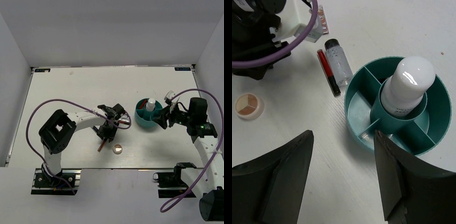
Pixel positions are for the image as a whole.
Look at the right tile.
Is the round teal plastic holder near (446, 110) positioned less than 30 cm from the arm's fingertips? True or false? True.
Looking down the gripper's axis, how far ahead of the tips is the smooth white bottle near (407, 84)? 4.4 cm.
You're trying to reach the smooth white bottle near (407, 84). Move left or right? Right.
